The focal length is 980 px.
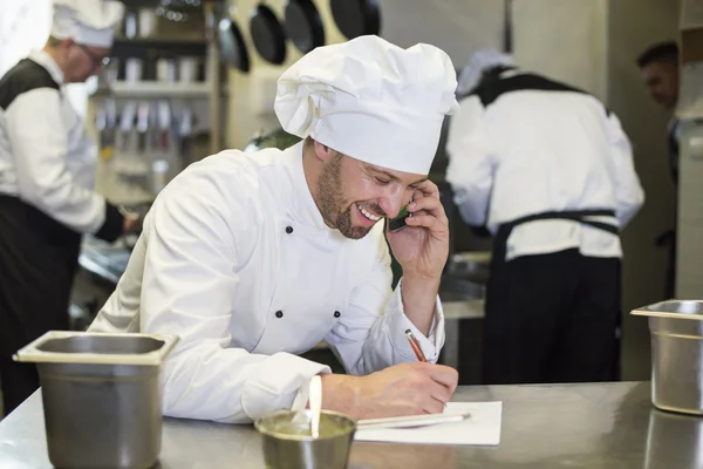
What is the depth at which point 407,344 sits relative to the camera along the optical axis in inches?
70.6

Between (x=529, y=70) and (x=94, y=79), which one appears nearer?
(x=529, y=70)

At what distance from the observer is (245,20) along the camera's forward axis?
5.94m

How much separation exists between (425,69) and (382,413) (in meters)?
0.59

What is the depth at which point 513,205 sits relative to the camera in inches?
139

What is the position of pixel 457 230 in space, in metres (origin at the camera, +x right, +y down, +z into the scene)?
(0.45, -0.02, 4.18)

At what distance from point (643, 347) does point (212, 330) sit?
333cm

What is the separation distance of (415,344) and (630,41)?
2890mm

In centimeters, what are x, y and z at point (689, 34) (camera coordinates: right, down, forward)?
(121, -72, 350)

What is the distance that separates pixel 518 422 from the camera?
1.54 metres

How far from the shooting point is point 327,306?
73.9 inches

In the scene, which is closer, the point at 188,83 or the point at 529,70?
the point at 529,70

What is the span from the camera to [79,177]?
364 cm

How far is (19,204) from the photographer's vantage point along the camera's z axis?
11.2 ft

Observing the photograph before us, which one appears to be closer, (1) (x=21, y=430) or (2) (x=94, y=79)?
(1) (x=21, y=430)

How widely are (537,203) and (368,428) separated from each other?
7.17ft

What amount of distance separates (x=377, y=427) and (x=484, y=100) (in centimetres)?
235

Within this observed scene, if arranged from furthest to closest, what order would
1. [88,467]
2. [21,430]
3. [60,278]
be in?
[60,278] > [21,430] > [88,467]

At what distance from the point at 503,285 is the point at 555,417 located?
6.46ft

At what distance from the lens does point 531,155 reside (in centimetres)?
352

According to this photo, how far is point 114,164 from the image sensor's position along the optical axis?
6.11 m

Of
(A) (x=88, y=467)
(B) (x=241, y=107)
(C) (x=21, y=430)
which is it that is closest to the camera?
(A) (x=88, y=467)

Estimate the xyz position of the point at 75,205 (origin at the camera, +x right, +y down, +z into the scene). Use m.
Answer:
(-0.97, -0.10, 3.43)
